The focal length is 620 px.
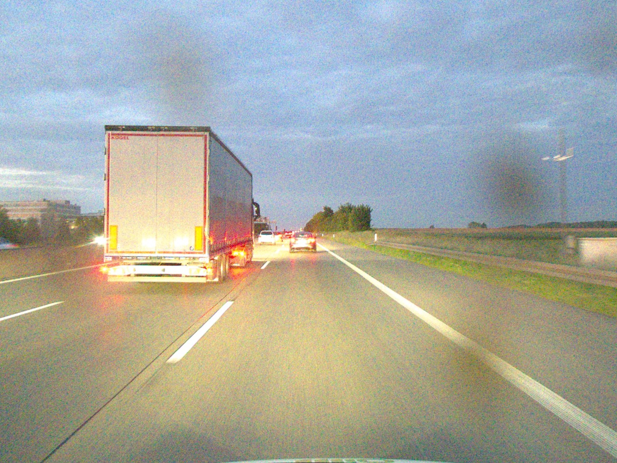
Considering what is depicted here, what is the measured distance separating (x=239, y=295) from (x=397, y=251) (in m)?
25.3

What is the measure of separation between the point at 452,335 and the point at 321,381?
3.46m

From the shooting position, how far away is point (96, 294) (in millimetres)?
15374

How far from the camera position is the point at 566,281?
14966 mm

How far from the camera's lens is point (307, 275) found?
22.1 m

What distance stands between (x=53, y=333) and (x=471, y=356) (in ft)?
20.3

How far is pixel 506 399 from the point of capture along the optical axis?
5.95 m

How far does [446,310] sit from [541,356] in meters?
4.46

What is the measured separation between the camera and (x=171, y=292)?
16.0 metres

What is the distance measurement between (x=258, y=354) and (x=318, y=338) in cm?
142

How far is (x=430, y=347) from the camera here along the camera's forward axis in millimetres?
8485

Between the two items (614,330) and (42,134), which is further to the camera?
(42,134)

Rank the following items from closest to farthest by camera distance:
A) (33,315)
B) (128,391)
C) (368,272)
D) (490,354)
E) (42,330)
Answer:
(128,391)
(490,354)
(42,330)
(33,315)
(368,272)

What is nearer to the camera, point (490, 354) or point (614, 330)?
point (490, 354)

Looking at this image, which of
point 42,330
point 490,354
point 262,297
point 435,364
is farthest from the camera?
point 262,297

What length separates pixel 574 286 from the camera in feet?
46.6

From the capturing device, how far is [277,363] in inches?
292

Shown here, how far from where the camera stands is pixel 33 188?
1344 centimetres

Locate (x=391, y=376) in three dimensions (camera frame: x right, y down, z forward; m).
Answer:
(0.89, 1.49, 6.74)

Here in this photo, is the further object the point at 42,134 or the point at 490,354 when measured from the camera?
the point at 42,134

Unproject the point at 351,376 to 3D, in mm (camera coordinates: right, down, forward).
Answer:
(458, 1483, 6682)

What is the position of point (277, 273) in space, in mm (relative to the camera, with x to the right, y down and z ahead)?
(-1153, 1481, 23179)

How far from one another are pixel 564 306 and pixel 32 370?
10.5 meters
